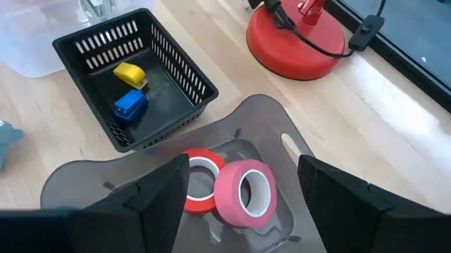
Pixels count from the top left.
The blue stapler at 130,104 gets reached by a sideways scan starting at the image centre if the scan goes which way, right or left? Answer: Left
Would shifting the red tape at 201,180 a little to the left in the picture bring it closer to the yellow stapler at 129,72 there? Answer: Yes
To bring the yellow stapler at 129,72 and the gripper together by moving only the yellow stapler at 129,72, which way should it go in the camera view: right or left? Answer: Right
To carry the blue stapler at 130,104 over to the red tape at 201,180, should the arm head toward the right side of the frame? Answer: Yes
